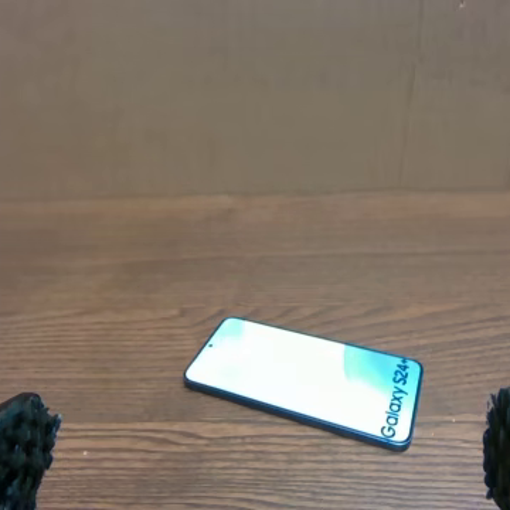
How far does the phone lie from the point of view of this shot?
Answer: about 0.314 m
Estimate the left/right move needed to align the gripper with the phone.
Answer: 0.041 m right
